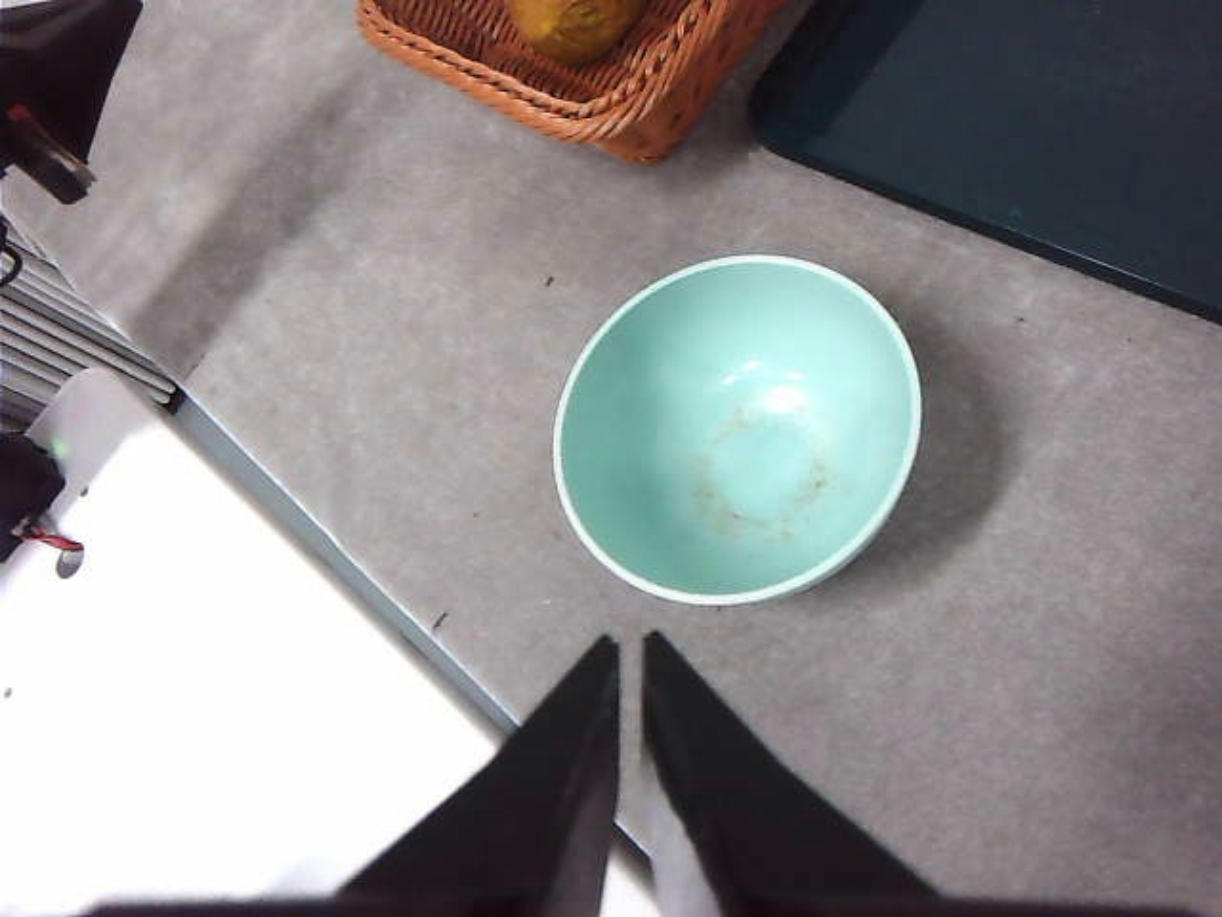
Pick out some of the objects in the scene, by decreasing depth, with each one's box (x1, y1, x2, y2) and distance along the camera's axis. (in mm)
brown wicker basket: [357, 0, 785, 162]; 331 mm
mint green bowl: [554, 256, 920, 606]; 328 mm
black tray: [752, 0, 1222, 323]; 317 mm

